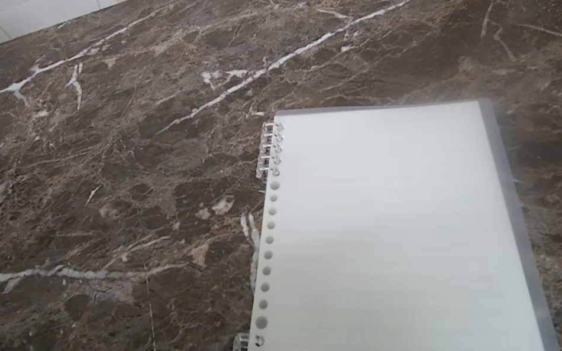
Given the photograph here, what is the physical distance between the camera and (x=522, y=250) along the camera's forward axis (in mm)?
211

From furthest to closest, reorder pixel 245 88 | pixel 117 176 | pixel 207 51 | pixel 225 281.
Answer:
1. pixel 207 51
2. pixel 245 88
3. pixel 117 176
4. pixel 225 281

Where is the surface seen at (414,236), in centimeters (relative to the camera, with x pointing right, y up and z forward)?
(7.8, -3.4, 23.1)

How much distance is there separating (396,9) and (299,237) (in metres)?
0.230

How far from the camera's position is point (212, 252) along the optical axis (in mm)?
256

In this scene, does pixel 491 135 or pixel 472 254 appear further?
pixel 491 135

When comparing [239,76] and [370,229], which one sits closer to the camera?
[370,229]

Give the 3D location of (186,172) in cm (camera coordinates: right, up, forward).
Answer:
(-7.2, 0.1, 30.0)

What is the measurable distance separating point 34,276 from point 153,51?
0.742 feet

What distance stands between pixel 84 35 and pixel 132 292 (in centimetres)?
31.6

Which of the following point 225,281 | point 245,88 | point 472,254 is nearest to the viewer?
point 472,254

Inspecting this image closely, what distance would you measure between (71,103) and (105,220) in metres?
0.148

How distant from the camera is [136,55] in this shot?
401 millimetres

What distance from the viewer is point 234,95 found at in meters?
0.339

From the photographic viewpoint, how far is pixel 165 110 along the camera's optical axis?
345 millimetres

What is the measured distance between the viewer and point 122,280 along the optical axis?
0.257 meters

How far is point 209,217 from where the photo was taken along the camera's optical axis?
0.272m

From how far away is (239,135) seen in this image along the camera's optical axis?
31.2 cm

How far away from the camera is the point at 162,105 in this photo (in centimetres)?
35.0

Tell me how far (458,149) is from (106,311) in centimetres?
24.3

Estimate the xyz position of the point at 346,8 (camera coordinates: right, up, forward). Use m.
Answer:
(0.061, 0.145, 0.377)

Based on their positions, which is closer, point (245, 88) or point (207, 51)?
point (245, 88)

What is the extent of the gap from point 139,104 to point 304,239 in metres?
0.204
